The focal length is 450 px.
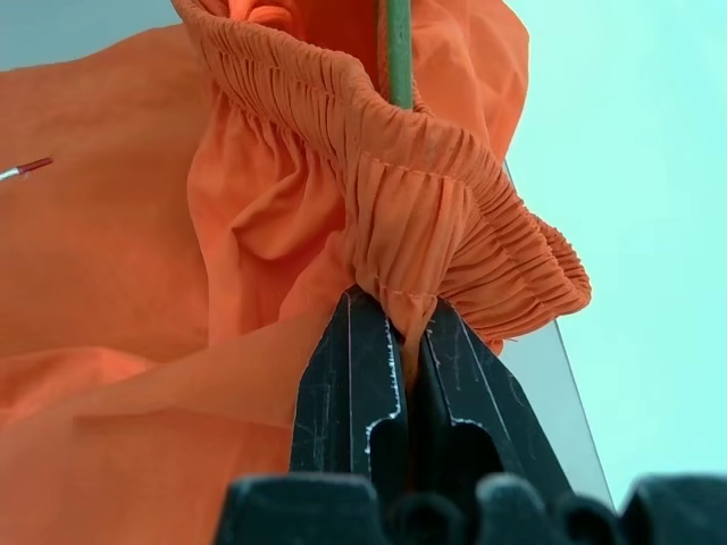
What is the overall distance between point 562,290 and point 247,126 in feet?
0.296

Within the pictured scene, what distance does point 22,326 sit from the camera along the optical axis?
159mm

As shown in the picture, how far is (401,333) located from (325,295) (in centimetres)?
3.7

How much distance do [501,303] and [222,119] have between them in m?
0.090

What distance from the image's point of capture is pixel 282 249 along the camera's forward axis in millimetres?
120

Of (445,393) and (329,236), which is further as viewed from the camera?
(329,236)

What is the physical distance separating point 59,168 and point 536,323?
0.623 ft

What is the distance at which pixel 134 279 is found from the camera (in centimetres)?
17.0

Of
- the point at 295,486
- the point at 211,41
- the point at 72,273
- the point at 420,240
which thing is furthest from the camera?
the point at 72,273

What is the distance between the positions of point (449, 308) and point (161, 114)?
175 millimetres

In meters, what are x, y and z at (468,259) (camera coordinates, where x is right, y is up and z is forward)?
(0.022, 0.002, 0.087)

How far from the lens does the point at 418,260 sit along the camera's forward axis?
7.4 centimetres

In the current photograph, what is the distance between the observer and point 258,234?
123mm

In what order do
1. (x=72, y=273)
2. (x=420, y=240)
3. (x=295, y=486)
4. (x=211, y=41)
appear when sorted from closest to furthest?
(x=295, y=486) < (x=420, y=240) < (x=211, y=41) < (x=72, y=273)

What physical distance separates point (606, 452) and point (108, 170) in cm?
32.7

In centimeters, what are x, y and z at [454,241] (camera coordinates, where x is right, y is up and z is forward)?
(1.6, 0.5, 7.5)

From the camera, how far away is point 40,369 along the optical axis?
14.8 centimetres

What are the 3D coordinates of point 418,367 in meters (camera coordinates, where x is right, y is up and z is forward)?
(0.009, -0.015, 0.069)

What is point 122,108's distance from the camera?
0.196 m

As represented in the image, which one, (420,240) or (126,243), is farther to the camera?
(126,243)

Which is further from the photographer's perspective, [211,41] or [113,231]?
[113,231]

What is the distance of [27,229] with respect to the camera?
16.9cm

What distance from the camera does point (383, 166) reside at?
70 mm
